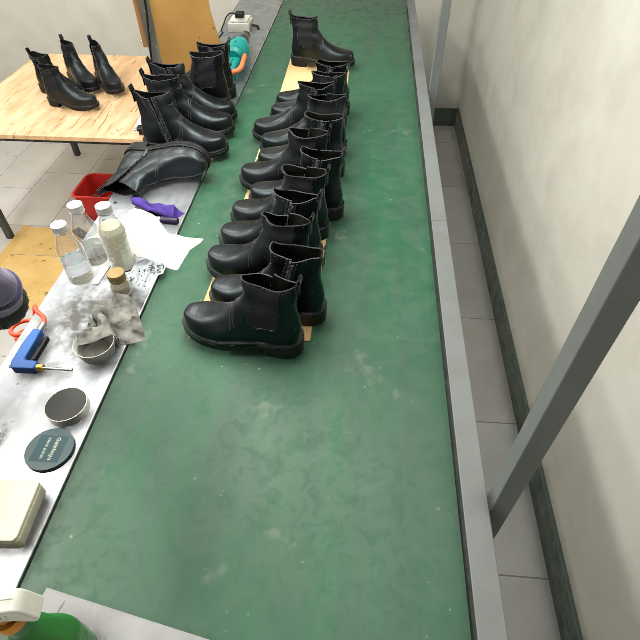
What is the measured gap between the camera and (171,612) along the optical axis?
71.7 centimetres

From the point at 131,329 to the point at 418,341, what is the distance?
1.958 feet

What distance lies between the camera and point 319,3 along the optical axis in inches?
105.60

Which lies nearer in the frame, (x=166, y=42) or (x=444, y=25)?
(x=444, y=25)

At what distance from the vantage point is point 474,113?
116.76 inches

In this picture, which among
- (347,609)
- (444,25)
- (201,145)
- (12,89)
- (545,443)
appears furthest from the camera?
(12,89)

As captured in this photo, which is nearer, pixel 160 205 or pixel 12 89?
pixel 160 205

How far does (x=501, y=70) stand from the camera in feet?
7.96

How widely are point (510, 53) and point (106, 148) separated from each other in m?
2.48

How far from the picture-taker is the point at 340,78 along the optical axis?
5.188ft

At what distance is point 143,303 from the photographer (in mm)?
1133

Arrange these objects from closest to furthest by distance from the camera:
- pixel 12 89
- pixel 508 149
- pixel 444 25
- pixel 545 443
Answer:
1. pixel 545 443
2. pixel 444 25
3. pixel 508 149
4. pixel 12 89

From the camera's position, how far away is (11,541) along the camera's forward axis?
0.75 meters

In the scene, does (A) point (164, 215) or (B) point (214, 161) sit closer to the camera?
(A) point (164, 215)

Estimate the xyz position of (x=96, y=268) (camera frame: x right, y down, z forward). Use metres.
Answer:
(-0.527, -0.121, 1.216)

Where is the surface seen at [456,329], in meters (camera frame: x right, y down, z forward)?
(0.280, 0.019, 1.057)

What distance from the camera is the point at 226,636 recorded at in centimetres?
69.6

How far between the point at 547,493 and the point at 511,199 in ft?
3.88

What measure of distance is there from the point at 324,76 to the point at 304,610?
1444mm

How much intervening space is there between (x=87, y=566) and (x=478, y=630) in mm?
559

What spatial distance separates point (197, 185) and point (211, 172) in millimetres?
87

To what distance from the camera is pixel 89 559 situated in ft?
2.52

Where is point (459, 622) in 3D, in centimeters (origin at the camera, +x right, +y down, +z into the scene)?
(19.1, 41.4, 70.6)
